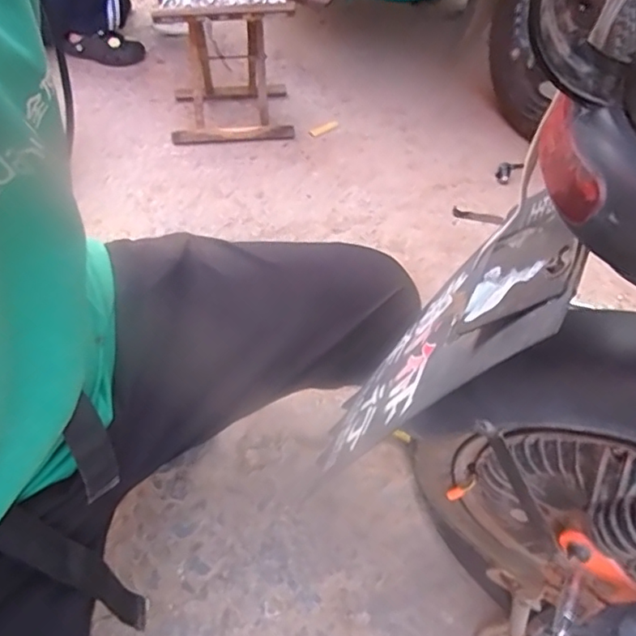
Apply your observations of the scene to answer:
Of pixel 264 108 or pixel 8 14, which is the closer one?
pixel 8 14

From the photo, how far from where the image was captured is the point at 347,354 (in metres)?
0.543

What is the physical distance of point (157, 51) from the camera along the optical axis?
1.735 meters

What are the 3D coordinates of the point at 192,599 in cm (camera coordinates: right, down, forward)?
(-15.6, 34.7, 66.5)

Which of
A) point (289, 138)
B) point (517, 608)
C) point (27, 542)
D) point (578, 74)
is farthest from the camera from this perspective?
point (289, 138)

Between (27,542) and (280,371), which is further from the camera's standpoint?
(280,371)

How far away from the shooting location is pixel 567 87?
27.6 cm

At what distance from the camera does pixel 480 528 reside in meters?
0.631

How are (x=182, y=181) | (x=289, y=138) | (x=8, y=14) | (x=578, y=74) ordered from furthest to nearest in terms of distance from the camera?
(x=289, y=138) > (x=182, y=181) > (x=578, y=74) > (x=8, y=14)

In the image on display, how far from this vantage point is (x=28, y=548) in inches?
15.04

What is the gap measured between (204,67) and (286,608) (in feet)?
4.071

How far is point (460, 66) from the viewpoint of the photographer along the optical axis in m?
1.768

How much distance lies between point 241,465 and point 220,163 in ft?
2.667

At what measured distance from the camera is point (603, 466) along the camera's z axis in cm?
45.4

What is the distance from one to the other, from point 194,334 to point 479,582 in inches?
19.09

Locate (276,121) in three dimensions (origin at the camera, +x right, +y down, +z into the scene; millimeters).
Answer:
(-110, -514, 1436)

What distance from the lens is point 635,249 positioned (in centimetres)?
24.8

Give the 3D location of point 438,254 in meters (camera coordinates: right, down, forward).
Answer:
(0.244, -0.128, 1.129)

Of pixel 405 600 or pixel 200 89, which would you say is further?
pixel 200 89

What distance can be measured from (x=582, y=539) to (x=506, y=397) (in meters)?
0.118

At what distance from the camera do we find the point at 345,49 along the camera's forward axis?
190.7 cm

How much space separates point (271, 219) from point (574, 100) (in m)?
0.936

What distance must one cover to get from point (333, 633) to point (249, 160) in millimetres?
1044
